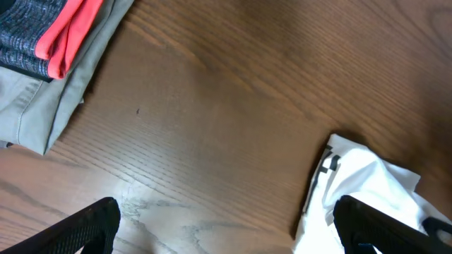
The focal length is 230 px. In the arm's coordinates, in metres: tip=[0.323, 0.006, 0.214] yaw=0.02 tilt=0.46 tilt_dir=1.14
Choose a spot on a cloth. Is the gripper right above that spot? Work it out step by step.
Cloth: pixel (354, 173)
Spot straight below the gripper: (192, 144)
Gap right in the picture ~ 0.212 m
Gap up in the picture ~ -0.037 m
Picture right, in the arm's axes = (cos(yaw), sin(yaw)) = (cos(0.02), sin(0.02)) = (1.000, 0.020)
Picture up, in the arm's axes = (-sin(yaw), cos(yaw)) = (-0.020, 1.000)
Move = gap right * picture right + gap up * picture up = 0.212 * (1.000, 0.020) + (-0.037) * (-0.020, 1.000) = (0.213, -0.033) m
Target = tip + move = (0.323, 0.006) + (0.213, -0.033) = (0.536, -0.027) m
Distance to move = sqrt(0.213**2 + (-0.033)**2) = 0.216 m
Lined up (within 0.02 m)? 0.216 >= 0.02, so no
